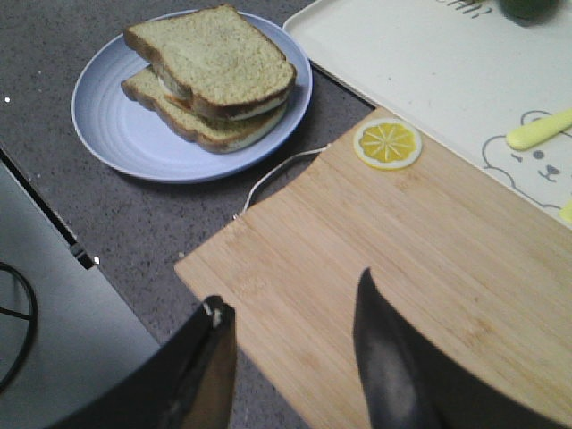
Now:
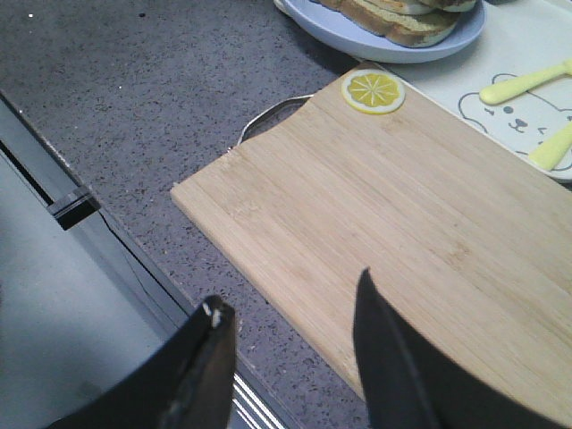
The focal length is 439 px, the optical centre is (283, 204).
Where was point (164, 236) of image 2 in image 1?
[169, 313]
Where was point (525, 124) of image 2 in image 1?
[558, 171]
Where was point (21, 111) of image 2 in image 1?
[30, 179]
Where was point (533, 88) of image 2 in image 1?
[568, 127]
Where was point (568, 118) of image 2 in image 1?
out of view
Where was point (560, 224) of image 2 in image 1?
out of view
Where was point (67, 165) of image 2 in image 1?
[74, 237]
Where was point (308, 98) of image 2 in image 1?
[318, 154]
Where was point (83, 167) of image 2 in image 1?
[90, 239]
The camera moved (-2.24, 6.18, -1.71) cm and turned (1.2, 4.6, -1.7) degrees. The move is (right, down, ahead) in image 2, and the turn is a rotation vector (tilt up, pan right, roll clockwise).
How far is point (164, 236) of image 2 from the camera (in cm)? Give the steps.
In image 1: (169, 313)
Lens distortion: small
Without the rotation = (169, 313) rotated by (-1.2, -4.6, 1.7) degrees = (126, 322)
Disparity in y = 322 - 236 = 86 px
Pixels from centre = 322 - 204 = 118 px
Depth = (focal length * move down - pixels from centre * move ahead) / disparity = (439 * 6.18 - 118 * (-1.71)) / 86 = (2713.02 - (-201.78)) / 86 = 2914.8 / 86 = 33.9 cm
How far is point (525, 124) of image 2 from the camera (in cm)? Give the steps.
In image 1: (558, 171)
Lens distortion: small
Without the rotation = (558, 171) rotated by (-1.2, -4.6, 1.7) degrees = (512, 189)
Disparity in y = 189 - 124 = 65 px
Pixels from centre = 189 - 204 = -15 px
Depth = (focal length * move down - pixels from centre * move ahead) / disparity = (439 * 6.18 - (-15) * (-1.71)) / 65 = (2713.02 - 25.65) / 65 = 2687.37 / 65 = 41.3 cm
